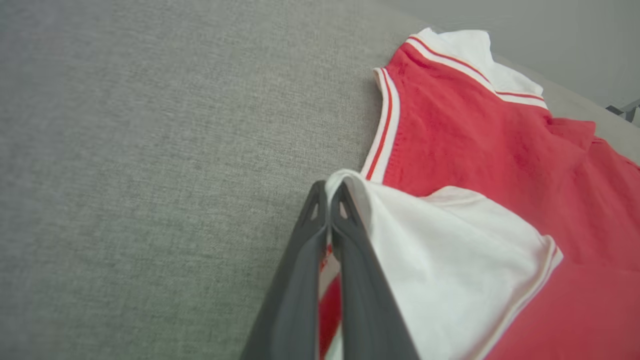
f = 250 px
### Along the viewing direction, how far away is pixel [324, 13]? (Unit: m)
It's 0.214 meters away.

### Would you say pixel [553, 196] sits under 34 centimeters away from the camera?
yes

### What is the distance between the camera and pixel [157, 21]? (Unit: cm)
Its depth is about 15.5 centimeters.

